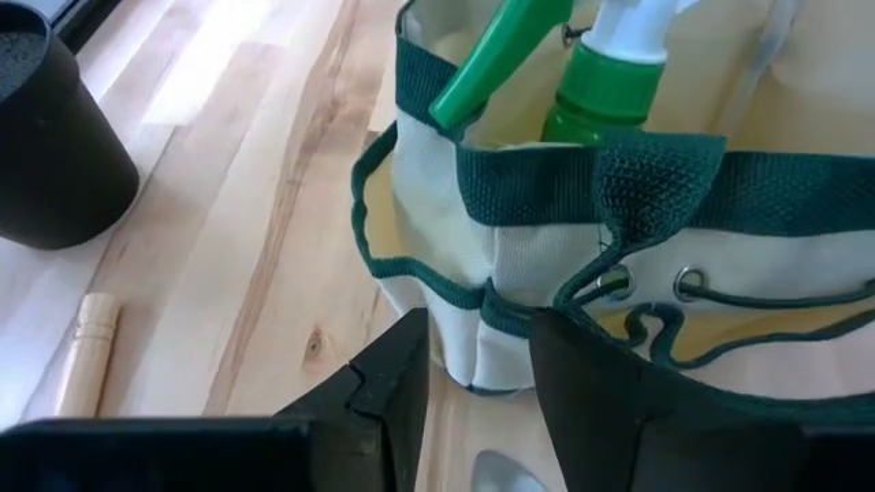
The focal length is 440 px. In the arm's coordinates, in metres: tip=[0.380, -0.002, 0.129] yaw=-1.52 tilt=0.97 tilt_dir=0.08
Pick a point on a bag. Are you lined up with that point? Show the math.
Bag: pixel (728, 234)
Spot straight below the gripper: (474, 439)
Gap right in the picture ~ 0.064 m
Gap up in the picture ~ 0.021 m
Picture right, in the arm's axes = (cos(yaw), sin(yaw)) = (cos(-1.52), sin(-1.52)) = (0.051, -0.999)
Picture up, in the arm's axes = (-sin(yaw), cos(yaw)) = (0.999, 0.051)
Move = gap right * picture right + gap up * picture up = 0.064 * (0.051, -0.999) + 0.021 * (0.999, 0.051) = (0.024, -0.063) m
New position = tip + move = (0.380, -0.002) + (0.024, -0.063) = (0.404, -0.065) m
Distance to move = sqrt(0.024**2 + (-0.063)**2) = 0.067 m
Lined up (within 0.02 m)? 0.067 >= 0.02, so no
